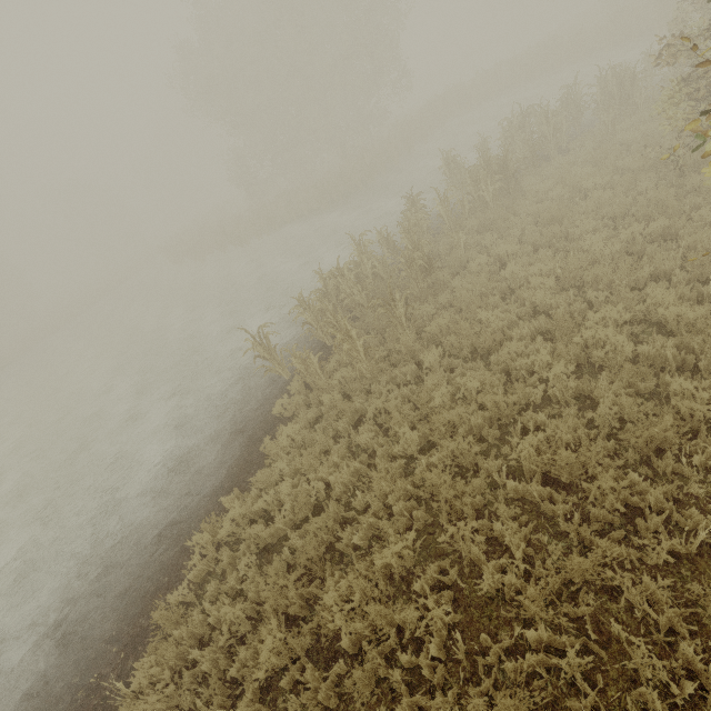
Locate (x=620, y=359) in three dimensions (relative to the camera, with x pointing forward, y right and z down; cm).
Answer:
(576, 429, 6)

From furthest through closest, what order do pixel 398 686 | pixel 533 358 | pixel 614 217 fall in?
pixel 614 217
pixel 533 358
pixel 398 686

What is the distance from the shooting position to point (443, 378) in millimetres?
7047

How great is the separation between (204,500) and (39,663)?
3875 mm

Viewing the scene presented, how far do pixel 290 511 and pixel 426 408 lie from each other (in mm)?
3118

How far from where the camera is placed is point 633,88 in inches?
491

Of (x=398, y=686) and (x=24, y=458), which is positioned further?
(x=24, y=458)

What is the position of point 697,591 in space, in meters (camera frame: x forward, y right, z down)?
(3.65, 3.51, 2.43)

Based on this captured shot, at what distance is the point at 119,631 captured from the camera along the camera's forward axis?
644 centimetres

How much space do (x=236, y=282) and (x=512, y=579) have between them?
20300mm

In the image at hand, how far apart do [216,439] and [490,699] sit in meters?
8.02

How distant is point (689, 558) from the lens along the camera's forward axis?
388 cm

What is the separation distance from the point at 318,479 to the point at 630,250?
8.15 m

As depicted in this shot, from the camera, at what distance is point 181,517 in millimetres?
7973

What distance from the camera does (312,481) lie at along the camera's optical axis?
253 inches

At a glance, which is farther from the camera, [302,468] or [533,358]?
[302,468]

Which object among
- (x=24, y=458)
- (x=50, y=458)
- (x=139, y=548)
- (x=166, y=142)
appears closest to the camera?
(x=139, y=548)

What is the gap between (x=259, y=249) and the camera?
80.9 feet

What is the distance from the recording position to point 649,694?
314 centimetres

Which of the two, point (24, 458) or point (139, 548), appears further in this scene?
point (24, 458)
